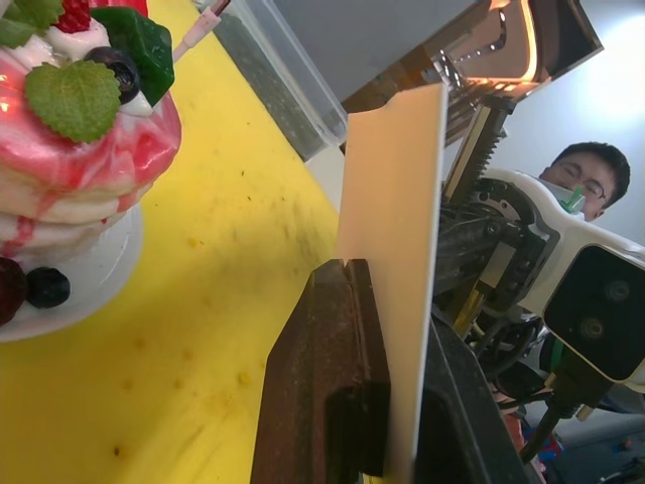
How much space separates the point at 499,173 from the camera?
0.585 ft

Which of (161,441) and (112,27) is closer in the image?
(112,27)

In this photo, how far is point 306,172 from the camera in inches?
15.87

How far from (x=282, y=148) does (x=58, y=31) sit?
0.299 meters

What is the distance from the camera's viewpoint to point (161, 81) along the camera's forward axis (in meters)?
0.109

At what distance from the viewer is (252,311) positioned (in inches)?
8.51

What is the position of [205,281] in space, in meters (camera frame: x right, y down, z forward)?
(-0.058, 0.020, 0.196)

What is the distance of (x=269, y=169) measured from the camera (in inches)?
12.85

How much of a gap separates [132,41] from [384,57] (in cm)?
90.3

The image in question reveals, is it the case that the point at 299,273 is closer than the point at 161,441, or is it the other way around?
the point at 161,441

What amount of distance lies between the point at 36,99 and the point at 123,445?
104 mm

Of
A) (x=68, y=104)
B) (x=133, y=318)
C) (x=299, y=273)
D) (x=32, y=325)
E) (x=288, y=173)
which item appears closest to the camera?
(x=68, y=104)

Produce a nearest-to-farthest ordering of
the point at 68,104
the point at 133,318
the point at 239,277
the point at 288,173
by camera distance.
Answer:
the point at 68,104 < the point at 133,318 < the point at 239,277 < the point at 288,173

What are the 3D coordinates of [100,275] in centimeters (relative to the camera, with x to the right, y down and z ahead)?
(-7.8, 1.2, 13.9)

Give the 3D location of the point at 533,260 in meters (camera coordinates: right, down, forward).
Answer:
(0.081, 0.007, 0.153)

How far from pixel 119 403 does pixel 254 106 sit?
308mm

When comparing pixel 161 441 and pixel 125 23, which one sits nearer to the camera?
pixel 125 23

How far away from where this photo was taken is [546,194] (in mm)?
169

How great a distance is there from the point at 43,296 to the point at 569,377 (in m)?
0.193

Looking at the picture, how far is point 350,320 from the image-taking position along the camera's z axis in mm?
66

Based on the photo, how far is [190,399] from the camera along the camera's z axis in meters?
0.155

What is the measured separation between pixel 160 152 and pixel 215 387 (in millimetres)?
101

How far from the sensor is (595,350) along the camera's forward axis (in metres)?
0.147
